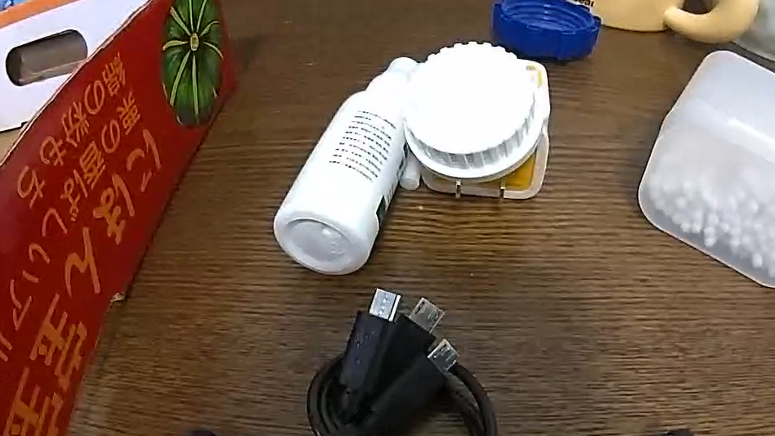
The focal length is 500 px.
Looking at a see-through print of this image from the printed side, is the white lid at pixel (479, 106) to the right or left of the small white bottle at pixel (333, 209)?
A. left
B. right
B
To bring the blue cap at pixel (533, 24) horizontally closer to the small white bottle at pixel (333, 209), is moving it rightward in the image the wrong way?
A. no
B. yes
B
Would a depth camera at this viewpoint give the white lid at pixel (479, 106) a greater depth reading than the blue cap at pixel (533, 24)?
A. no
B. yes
A
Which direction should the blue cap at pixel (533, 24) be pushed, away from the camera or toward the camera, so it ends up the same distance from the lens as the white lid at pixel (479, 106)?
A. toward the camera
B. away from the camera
A
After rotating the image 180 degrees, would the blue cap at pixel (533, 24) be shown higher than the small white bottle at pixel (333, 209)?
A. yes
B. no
B
